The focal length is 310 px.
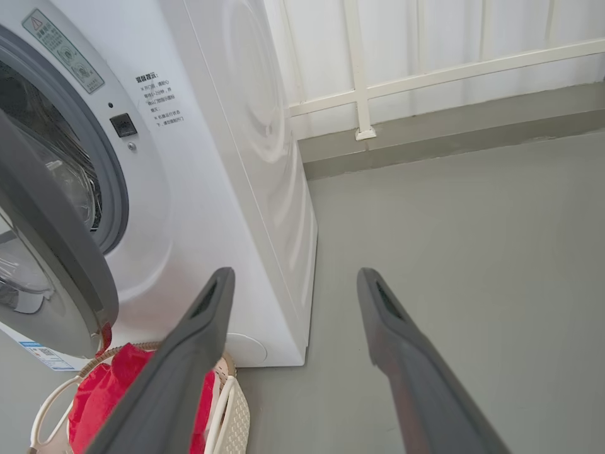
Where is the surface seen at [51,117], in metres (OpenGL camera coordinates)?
(-0.302, 0.132, -0.360)

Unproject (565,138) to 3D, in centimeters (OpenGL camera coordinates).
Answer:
(89.8, 30.2, -110.5)

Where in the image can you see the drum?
(41, 139)

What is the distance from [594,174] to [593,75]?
2.062ft

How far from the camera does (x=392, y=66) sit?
1.256m

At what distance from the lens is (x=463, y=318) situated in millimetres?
608

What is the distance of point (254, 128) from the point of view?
1.558 feet

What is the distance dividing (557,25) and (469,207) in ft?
2.575

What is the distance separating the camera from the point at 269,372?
0.592 meters

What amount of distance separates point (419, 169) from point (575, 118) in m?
0.525

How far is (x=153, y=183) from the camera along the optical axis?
1.254ft

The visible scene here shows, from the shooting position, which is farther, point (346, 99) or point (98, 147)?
point (346, 99)

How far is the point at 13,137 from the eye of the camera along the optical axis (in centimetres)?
20.6

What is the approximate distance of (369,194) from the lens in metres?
1.094

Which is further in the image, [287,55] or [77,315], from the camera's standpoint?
[287,55]

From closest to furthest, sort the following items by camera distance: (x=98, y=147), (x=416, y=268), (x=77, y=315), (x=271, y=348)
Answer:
(x=77, y=315) < (x=98, y=147) < (x=271, y=348) < (x=416, y=268)

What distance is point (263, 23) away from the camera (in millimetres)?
608

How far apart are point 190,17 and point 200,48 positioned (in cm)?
2.8

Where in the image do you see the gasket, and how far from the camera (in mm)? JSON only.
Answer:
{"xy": [106, 163], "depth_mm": 371}
